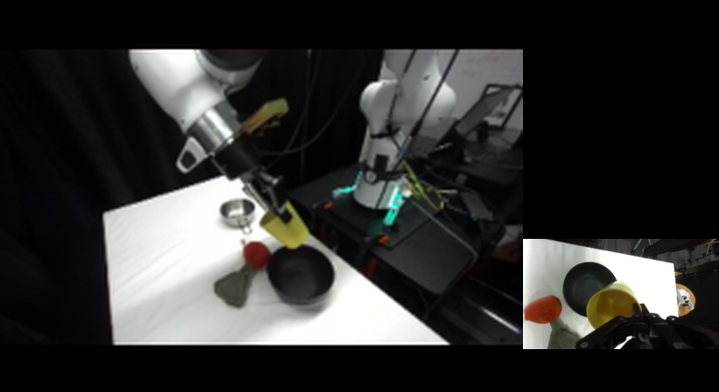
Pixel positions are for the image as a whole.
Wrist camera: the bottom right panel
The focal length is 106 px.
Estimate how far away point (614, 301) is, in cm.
21.3
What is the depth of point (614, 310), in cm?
21.0
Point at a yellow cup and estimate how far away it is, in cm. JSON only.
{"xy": [612, 305], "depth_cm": 21.2}
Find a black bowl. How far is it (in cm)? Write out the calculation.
Position in the image: (584, 285)
Endpoints: (568, 303), (601, 265)
Apparent span = √((601 − 568)² + (303 − 265)²) = 50 px
True span ≈ 15.8 cm
Distance from the camera = focal length × true span / apparent span = 106 × 15.8 / 50 = 33.5 cm
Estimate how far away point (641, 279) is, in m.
0.508
